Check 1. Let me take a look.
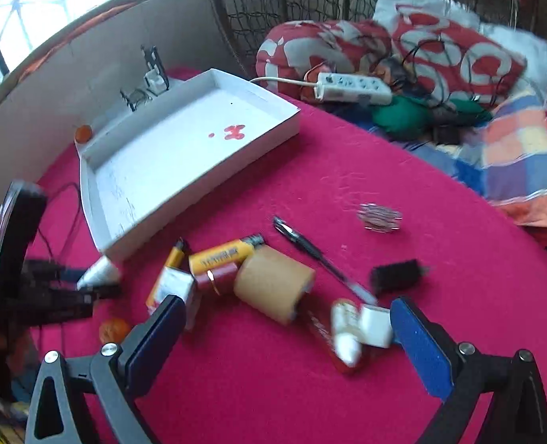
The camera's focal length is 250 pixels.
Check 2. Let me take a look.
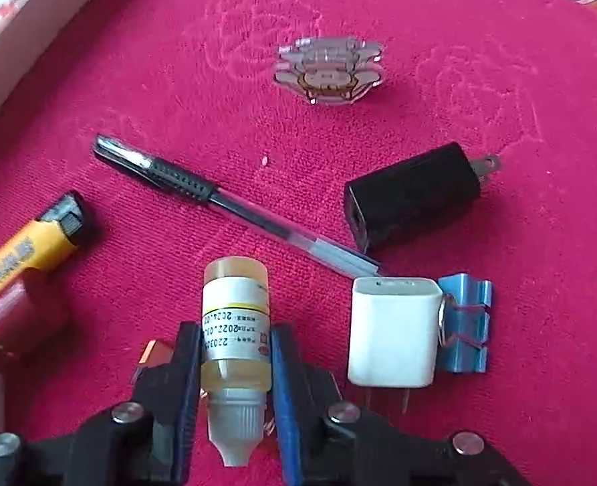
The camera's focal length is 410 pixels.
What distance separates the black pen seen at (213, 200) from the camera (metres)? 0.154m
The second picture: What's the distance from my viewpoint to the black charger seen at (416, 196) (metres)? 0.129m
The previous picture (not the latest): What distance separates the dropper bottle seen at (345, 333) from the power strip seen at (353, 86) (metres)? 0.370m
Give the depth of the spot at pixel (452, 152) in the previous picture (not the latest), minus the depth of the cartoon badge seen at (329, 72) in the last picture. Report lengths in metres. 0.173m
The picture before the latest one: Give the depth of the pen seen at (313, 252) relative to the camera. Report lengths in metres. 0.230m
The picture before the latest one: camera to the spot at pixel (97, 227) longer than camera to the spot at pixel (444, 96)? no
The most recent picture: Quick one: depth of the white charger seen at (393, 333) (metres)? 0.117m
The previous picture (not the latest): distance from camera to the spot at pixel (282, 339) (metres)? 0.199m
